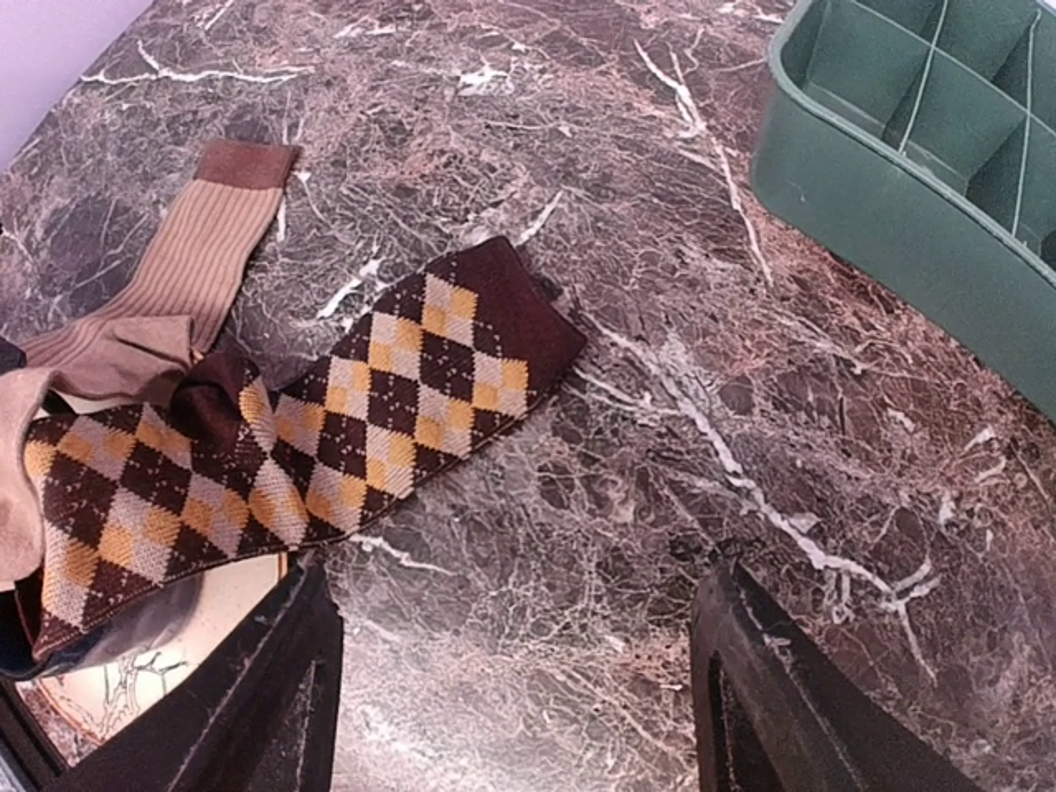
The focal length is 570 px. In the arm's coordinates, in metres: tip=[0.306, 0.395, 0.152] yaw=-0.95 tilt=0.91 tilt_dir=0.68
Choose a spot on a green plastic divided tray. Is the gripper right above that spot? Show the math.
Green plastic divided tray: at (875, 66)
Where the gripper would land: (547, 579)
Offset right in the image: about 0.181 m
Offset up in the image: about 0.234 m
Image right, in the arm's axes = (cos(yaw), sin(yaw)) = (cos(-0.95), sin(-0.95)) = (0.582, -0.813)
Image up, in the arm's axes = (-sin(yaw), cos(yaw)) = (0.813, 0.582)
Move = offset right * image right + offset up * image up = 0.181 * (0.582, -0.813) + 0.234 * (0.813, 0.582) = (0.296, -0.011) m
Goal = tip + move = (0.306, 0.395) + (0.296, -0.011) = (0.602, 0.384) m
Distance to move = sqrt(0.296^2 + (-0.011)^2) = 0.296 m
Lined up (within 0.02 m)? 0.296 >= 0.02, so no
